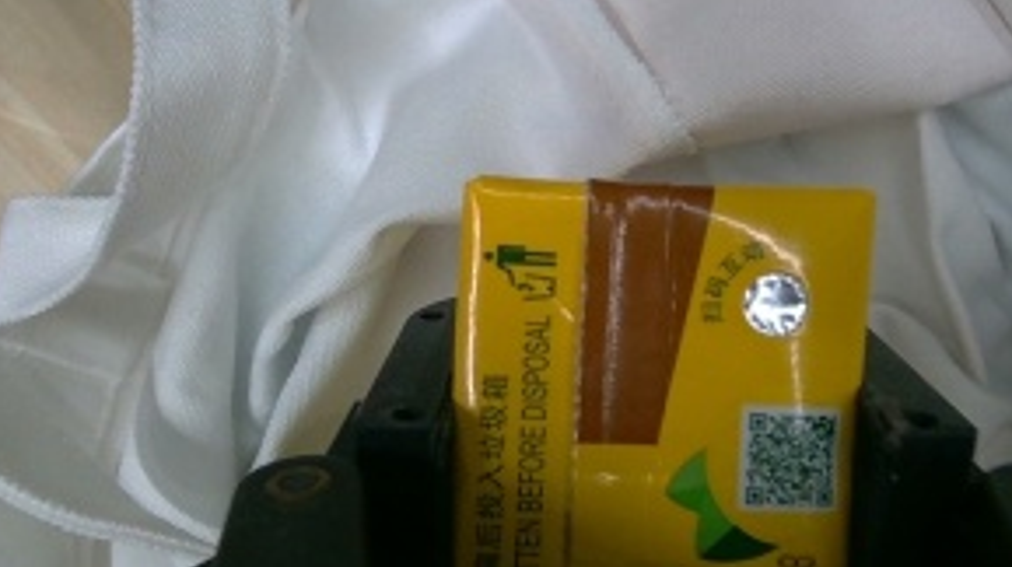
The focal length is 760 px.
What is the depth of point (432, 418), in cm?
7.1
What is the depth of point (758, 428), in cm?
7.2
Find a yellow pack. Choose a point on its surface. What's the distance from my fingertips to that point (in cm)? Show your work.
Where the fingertips would meet: at (612, 341), depth ≈ 11.2 cm
Yellow pack: at (663, 306), depth ≈ 7.1 cm
Ahead = object depth − fingertip depth = 7.1 − 11.2 = -4.1 cm
Right of the fingertips ≈ 0.2 cm
Down from the fingertips ≈ -0.6 cm
Straight-line distance = √(ahead² + right² + down²) = √((-4.1)² + 0.2² + (-0.6)²) = 4.1 cm
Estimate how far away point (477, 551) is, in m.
0.074
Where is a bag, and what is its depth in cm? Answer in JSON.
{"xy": [989, 47], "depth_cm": 14.6}
